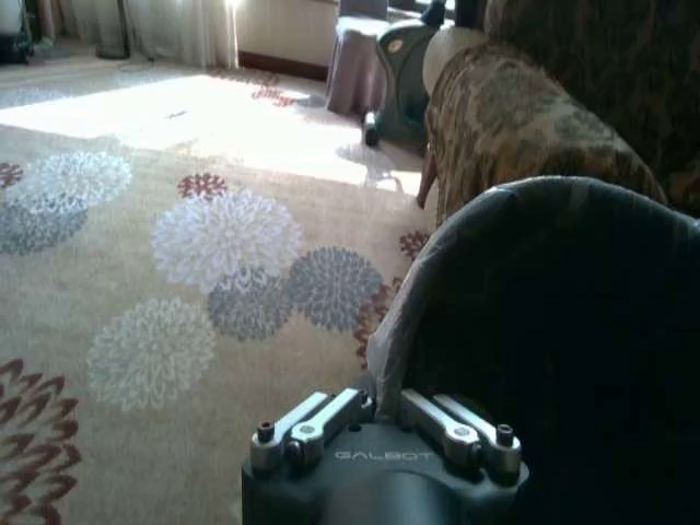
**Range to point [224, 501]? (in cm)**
77.4

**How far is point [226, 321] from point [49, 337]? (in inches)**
16.3

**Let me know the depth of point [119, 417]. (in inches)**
33.3

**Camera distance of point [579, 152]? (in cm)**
56.8

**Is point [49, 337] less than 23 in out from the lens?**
nope

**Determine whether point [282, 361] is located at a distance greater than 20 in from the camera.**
yep

